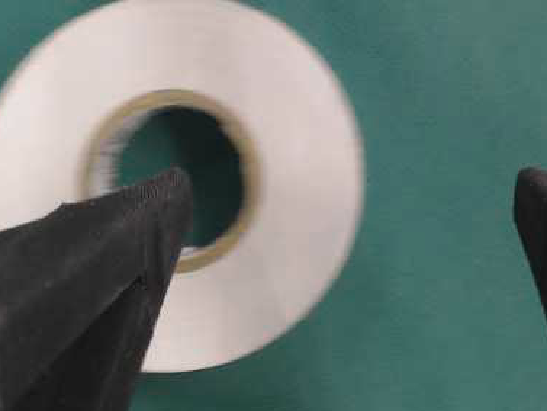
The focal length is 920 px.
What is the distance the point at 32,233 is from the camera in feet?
0.416

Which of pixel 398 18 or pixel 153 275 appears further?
pixel 398 18

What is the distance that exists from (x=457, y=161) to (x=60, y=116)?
0.280 feet

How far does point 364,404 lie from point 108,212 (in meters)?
0.091

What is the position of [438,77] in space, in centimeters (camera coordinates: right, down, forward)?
(3.7, -2.8, 20.2)

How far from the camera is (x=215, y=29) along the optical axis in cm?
18.4

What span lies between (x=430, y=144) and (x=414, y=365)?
0.049 m

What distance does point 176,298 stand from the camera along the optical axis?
187 millimetres

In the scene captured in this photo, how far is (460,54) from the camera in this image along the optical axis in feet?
0.662

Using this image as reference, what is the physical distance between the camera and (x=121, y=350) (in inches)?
5.50

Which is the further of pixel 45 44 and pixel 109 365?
pixel 45 44

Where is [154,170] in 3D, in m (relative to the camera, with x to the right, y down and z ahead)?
(-0.026, -0.008, 0.203)

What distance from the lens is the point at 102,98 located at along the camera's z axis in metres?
0.185

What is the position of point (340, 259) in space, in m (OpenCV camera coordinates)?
(0.013, 0.011, 0.186)

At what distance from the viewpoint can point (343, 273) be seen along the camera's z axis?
8.01 inches

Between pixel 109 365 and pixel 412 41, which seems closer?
pixel 109 365

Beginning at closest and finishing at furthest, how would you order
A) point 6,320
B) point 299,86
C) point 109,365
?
point 6,320 → point 109,365 → point 299,86

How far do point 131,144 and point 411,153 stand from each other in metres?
0.061

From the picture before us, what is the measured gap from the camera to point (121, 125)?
7.44 inches

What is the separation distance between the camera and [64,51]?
0.605 feet

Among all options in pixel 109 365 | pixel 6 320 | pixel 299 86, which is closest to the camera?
pixel 6 320

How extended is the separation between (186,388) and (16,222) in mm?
51

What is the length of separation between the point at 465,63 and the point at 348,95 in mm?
27
